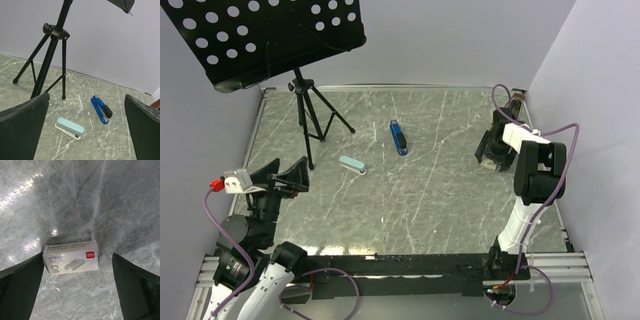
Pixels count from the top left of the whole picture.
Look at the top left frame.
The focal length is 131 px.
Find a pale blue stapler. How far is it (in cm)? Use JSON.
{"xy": [69, 128], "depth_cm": 45.1}
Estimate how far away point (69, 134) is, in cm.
47.0
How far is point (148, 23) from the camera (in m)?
0.707
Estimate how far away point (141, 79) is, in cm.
96.7
